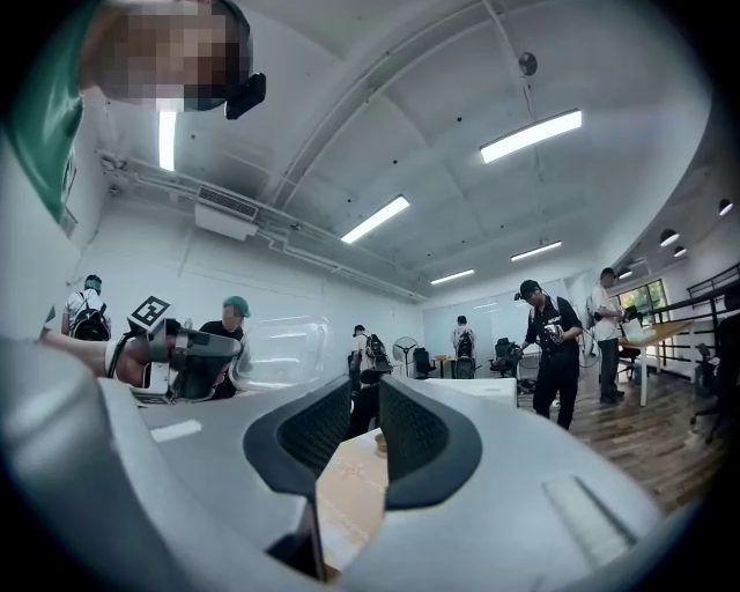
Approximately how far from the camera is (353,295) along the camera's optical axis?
4219mm

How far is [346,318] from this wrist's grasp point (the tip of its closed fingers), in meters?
3.86

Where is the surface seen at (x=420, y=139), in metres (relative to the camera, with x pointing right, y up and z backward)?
(0.753, 2.016, -1.845)

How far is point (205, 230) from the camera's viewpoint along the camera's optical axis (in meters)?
2.33

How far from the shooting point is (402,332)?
16.509 ft

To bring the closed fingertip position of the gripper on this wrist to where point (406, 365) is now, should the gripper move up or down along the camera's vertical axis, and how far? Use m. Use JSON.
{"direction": "down", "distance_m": 2.090}

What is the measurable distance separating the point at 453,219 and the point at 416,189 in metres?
1.26

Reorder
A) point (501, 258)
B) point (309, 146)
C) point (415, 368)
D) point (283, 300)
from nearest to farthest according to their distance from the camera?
point (309, 146) < point (283, 300) < point (501, 258) < point (415, 368)

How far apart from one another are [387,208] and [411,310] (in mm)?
4109

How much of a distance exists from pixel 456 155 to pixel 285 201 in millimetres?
2877

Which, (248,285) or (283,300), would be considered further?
(283,300)

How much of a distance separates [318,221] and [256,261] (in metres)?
1.48

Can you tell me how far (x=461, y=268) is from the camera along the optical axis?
504.7 centimetres

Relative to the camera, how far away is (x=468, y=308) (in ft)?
15.25

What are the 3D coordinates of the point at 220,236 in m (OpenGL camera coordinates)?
(-2.545, 0.953, -2.517)

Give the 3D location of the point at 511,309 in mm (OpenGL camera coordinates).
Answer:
(3869, -502, -3769)

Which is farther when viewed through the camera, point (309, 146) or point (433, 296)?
point (433, 296)

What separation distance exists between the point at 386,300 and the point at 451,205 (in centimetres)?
294.6

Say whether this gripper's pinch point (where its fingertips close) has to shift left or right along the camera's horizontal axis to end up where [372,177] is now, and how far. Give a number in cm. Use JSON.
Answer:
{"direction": "right", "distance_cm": 15.1}

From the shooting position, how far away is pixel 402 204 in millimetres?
1998

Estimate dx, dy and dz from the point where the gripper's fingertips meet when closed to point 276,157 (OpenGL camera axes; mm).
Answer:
(-1171, 1850, -1785)

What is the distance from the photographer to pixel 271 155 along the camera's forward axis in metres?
1.84

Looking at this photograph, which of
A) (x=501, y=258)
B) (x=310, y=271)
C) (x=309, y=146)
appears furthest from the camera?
(x=501, y=258)

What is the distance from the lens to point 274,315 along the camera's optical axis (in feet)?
9.58

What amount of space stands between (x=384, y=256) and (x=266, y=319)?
3.44 metres

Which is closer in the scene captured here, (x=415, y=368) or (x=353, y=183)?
(x=353, y=183)

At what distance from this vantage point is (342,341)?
3.67 metres
